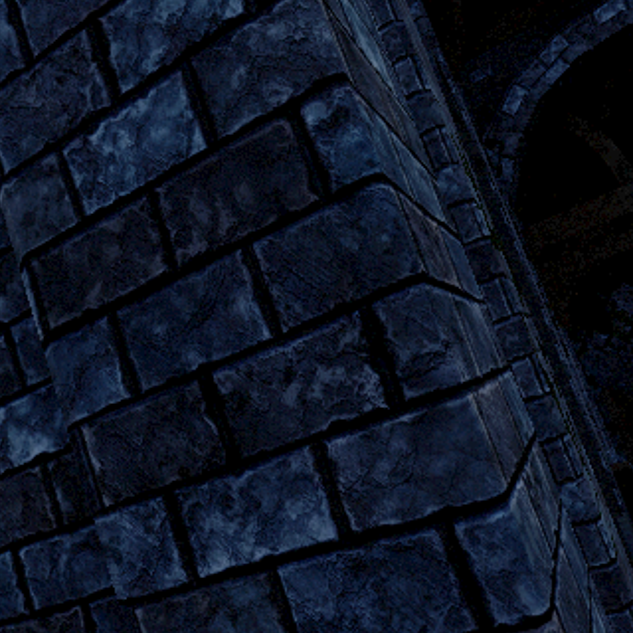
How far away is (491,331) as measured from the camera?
5.38 ft

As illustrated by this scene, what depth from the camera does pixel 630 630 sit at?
258 cm

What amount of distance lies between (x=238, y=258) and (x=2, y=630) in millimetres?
1372

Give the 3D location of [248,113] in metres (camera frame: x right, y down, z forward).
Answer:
(-0.12, -0.36, 1.15)

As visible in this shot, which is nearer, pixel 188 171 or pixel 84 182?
pixel 188 171

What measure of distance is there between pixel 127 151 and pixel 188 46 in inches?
9.0

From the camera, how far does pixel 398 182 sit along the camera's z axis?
3.90ft

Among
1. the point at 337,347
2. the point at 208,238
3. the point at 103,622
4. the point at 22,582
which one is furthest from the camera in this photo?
the point at 22,582

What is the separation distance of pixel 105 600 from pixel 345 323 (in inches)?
42.6

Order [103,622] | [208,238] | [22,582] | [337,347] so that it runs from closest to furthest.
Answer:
1. [337,347]
2. [208,238]
3. [103,622]
4. [22,582]

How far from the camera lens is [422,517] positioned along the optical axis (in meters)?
1.01

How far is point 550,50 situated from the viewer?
9.37 m

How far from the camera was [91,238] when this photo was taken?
128 cm

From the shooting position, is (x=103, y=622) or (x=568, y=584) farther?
(x=103, y=622)

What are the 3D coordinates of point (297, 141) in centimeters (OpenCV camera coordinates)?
(-3, -30, 112)

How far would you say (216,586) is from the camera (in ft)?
3.79

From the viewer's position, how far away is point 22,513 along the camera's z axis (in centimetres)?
172

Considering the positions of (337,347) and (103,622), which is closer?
(337,347)

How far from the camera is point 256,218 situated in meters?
1.14

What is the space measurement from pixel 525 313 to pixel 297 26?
7.93 feet

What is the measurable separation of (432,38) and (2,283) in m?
6.22

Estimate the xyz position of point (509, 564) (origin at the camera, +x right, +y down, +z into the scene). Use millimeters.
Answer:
(297, 384, 961)

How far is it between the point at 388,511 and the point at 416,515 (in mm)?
46
